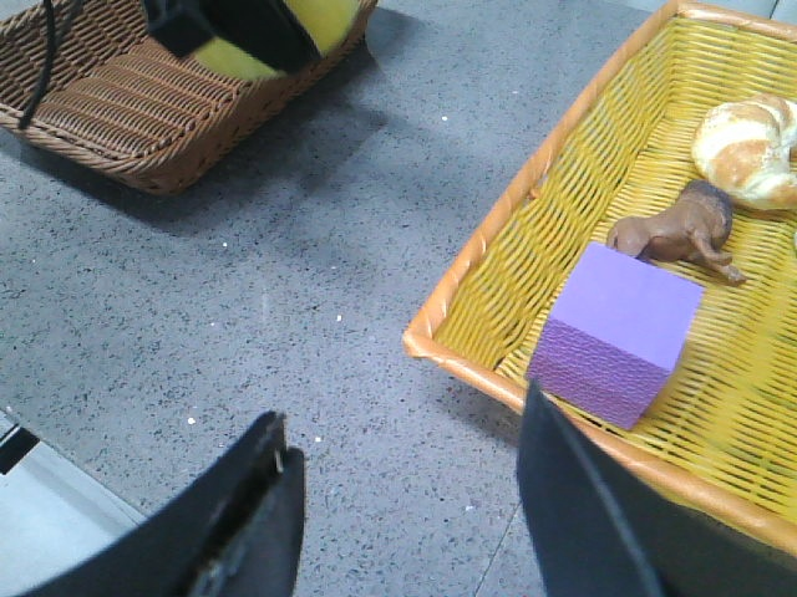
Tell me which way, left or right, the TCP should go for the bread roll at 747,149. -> right
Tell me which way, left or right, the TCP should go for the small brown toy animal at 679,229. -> right
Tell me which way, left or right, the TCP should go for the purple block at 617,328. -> right
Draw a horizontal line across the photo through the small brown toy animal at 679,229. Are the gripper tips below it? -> yes
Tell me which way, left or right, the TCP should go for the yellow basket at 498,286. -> right
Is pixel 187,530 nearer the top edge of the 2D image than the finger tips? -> no
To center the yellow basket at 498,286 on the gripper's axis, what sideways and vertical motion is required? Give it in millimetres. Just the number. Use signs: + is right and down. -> (54, 51)
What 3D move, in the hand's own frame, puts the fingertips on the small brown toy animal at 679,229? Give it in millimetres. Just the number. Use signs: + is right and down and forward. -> (171, 32, 274)
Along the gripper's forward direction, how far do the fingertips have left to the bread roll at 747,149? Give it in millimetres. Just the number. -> 312
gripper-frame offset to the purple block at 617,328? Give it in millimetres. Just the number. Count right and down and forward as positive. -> (101, 51, 167)
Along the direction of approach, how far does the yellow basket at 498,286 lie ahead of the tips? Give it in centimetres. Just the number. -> 22.5
